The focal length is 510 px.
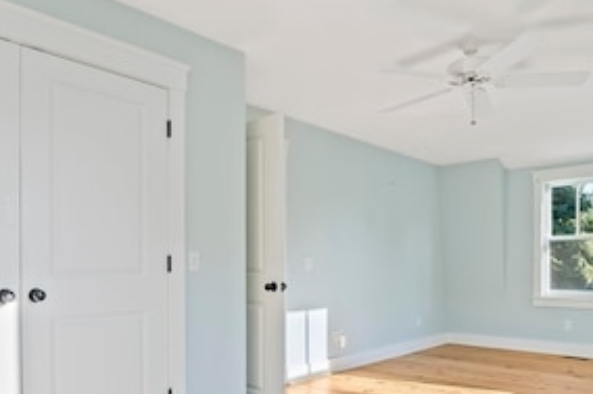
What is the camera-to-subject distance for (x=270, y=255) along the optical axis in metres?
3.36

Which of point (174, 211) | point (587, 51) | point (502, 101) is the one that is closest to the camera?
point (174, 211)

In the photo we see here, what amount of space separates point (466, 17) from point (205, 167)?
66.2 inches

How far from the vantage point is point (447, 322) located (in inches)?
274

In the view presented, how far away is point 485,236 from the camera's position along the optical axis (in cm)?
676

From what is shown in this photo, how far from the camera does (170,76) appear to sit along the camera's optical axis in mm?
2935

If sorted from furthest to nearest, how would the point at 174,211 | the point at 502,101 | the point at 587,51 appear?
the point at 502,101, the point at 587,51, the point at 174,211

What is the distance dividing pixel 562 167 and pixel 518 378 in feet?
9.47

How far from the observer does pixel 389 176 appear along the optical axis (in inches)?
242

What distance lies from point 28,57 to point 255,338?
207 cm

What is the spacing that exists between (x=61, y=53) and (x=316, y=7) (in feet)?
4.32

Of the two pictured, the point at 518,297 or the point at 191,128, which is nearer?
the point at 191,128

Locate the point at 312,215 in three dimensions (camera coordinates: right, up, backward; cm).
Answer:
(14, -23, -504)

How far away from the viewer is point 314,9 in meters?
2.91

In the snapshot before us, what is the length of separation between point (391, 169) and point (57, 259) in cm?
447

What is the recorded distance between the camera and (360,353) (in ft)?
17.7

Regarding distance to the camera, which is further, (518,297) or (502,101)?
(518,297)

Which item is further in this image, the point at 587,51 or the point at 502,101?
the point at 502,101

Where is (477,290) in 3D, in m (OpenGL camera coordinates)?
(2.40, -1.31, -6.78)

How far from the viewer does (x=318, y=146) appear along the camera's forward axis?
5.19m

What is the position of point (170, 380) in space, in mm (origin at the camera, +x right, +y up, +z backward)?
(-715, -1044, -2700)

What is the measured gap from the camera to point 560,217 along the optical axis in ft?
21.3

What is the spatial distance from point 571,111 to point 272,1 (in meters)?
3.15
